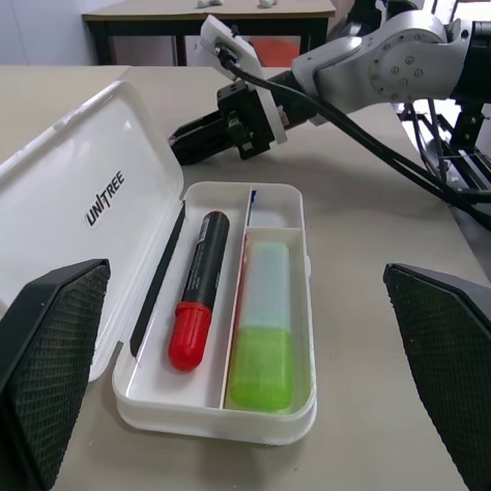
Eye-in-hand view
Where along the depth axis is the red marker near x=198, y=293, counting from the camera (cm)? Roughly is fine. 21 cm
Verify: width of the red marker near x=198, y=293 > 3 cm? no
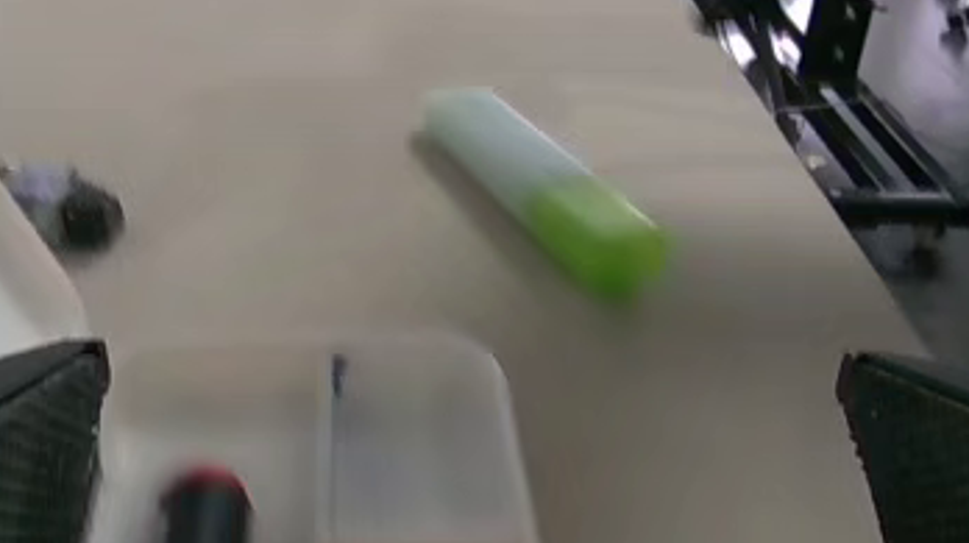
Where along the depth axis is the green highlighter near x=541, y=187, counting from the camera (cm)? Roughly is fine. 30 cm
